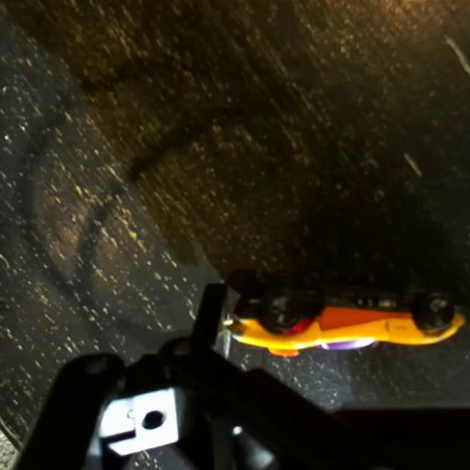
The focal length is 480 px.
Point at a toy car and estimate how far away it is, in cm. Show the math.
Location: (288, 320)
Endpoints: (345, 290), (345, 349)
Apparent span = 349 - 290 = 59 px
True span ≈ 1.8 cm
Depth = focal length * true span / apparent span = 480 * 1.8 / 59 = 14.6 cm
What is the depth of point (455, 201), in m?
0.165
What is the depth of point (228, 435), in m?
0.097
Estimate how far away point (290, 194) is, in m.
0.163
